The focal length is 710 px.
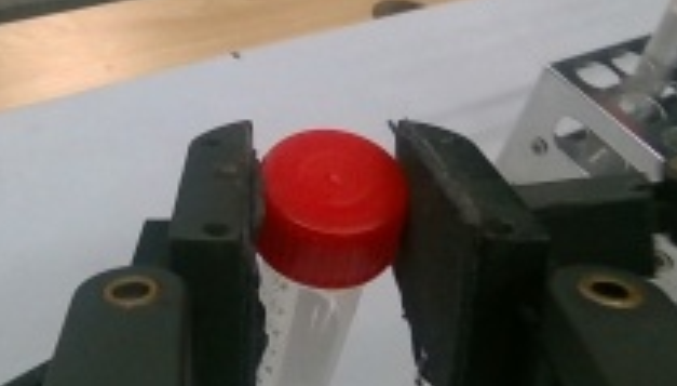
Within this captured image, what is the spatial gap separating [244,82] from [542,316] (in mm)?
325

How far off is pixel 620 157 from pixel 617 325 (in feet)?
0.847

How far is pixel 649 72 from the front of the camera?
327 mm

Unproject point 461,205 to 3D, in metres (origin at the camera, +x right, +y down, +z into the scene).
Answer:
(0.014, 0.002, 0.087)

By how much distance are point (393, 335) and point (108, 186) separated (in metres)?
0.144

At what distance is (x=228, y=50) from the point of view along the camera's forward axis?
0.438 m

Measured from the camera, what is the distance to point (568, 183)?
157mm

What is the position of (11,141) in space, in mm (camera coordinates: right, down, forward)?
(-157, -25, 322)

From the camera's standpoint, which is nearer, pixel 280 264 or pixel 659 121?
pixel 280 264

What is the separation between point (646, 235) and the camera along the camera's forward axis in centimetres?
15.1

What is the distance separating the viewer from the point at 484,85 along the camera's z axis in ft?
1.398

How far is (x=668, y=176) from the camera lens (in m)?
0.150

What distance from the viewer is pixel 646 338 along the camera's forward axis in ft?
0.230

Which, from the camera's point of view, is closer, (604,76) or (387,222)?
(387,222)

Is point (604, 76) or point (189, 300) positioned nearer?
point (189, 300)

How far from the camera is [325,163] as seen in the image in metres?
0.108
